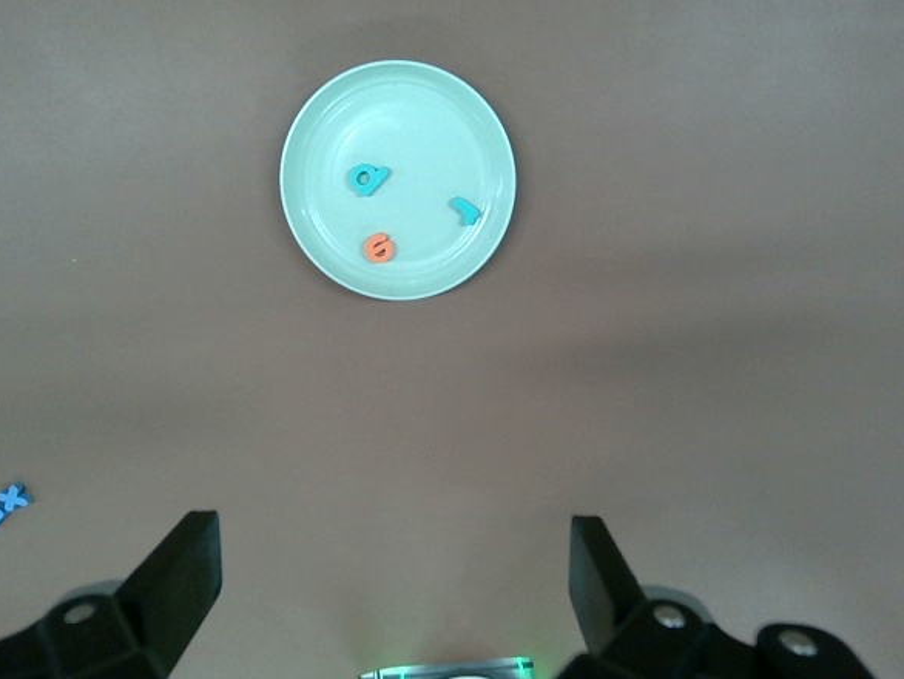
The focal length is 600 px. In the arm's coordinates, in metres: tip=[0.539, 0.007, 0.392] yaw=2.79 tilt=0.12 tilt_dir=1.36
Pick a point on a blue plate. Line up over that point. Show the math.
Blue plate: at (411, 119)
Where the gripper would land: (416, 276)
Error right in the picture ≈ -0.002 m
Error up in the picture ≈ 0.134 m
Picture right, in the arm's axes = (cos(yaw), sin(yaw)) = (cos(2.79), sin(2.79)) = (-0.939, 0.344)
Picture up, in the arm's axes = (-sin(yaw), cos(yaw)) = (-0.344, -0.939)
Move = error right · picture right + error up · picture up = -0.002 · (-0.939, 0.344) + 0.134 · (-0.344, -0.939) = (-0.044, -0.127) m
Goal = tip + move = (0.539, 0.007) + (-0.044, -0.127) = (0.495, -0.120) m
Length of the move = √((-0.044)² + (-0.127)²) = 0.134 m
Lined up to begin with (within 0.02 m)? 0.134 ≥ 0.02, so no
